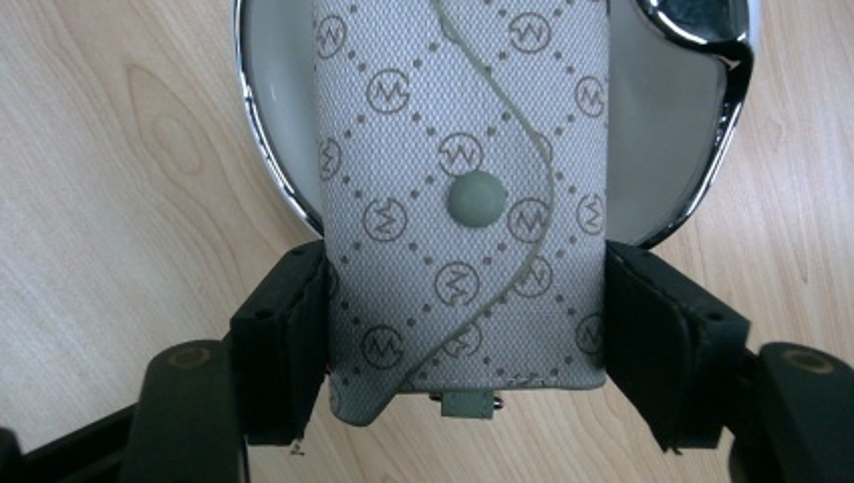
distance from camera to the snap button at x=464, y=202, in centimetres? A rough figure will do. 8cm
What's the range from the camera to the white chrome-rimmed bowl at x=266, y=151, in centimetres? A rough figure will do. 12cm
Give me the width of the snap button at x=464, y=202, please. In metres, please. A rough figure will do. 0.01m
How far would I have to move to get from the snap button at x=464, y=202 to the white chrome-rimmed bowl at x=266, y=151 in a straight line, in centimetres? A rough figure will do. 7cm
